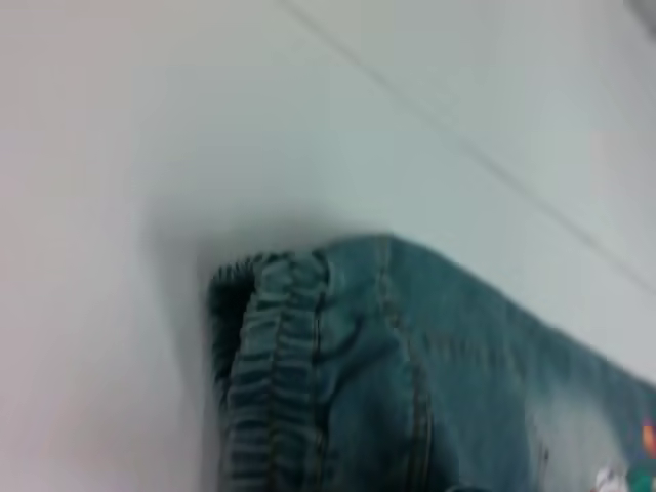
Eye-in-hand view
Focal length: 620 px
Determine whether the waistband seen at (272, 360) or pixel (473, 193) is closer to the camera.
the waistband seen at (272, 360)
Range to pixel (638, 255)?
The depth is 65.0 cm.
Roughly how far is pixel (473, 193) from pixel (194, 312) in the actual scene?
I'd say 26.2 cm.
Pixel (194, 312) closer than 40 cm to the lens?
yes
